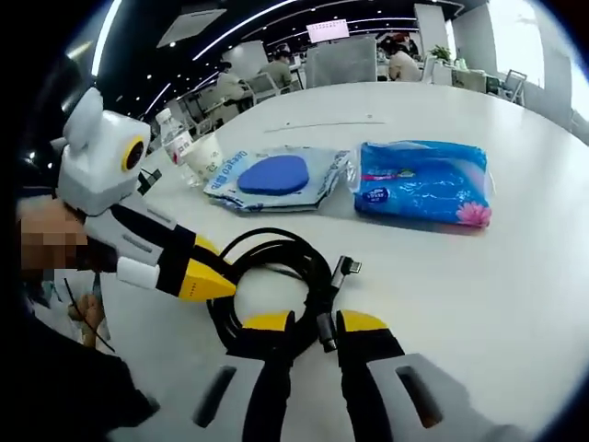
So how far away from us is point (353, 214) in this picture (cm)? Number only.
20
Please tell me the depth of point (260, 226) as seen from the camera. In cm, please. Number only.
22
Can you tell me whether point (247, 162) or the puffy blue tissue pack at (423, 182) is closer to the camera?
puffy blue tissue pack at (423, 182)
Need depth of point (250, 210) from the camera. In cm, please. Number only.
24
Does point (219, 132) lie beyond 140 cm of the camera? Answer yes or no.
No.
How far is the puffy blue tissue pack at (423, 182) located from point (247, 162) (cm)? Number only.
28
